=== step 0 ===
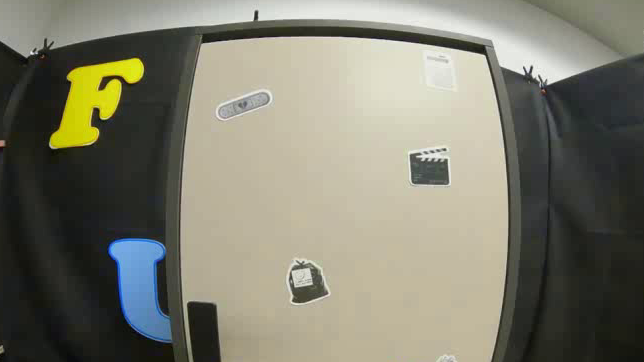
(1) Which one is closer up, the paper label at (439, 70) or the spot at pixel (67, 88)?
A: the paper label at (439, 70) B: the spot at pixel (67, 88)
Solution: A
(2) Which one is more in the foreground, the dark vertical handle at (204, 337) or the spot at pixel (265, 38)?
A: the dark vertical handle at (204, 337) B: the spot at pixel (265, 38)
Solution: A
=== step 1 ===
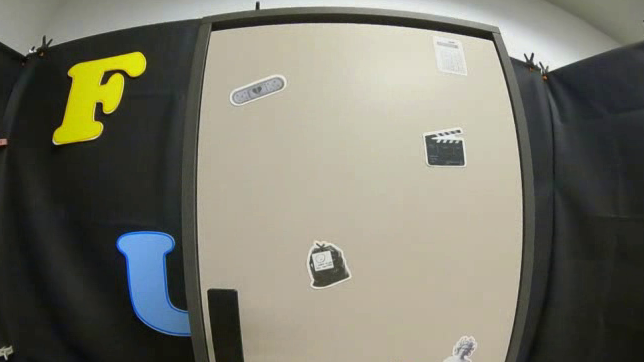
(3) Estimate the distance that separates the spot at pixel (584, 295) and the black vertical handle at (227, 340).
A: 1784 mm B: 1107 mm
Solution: B
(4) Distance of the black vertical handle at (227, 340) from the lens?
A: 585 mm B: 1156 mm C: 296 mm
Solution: C
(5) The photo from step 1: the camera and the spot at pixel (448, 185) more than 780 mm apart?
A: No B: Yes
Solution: A
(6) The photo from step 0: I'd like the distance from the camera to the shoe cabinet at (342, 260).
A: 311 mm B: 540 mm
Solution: A
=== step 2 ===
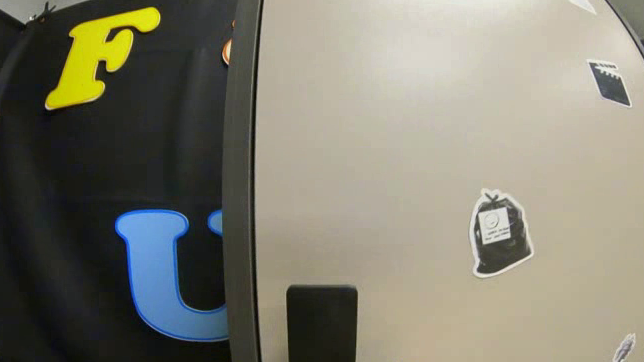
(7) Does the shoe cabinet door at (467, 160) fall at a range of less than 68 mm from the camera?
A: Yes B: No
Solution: B
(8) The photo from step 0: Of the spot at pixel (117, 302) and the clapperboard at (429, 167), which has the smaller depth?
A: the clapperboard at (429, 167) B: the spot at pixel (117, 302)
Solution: A
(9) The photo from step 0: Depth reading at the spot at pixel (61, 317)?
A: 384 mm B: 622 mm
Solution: B
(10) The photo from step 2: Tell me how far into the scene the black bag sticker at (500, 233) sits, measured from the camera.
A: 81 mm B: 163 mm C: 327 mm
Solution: B
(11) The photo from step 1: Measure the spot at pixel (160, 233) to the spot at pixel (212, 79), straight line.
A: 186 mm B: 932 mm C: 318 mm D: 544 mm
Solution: D
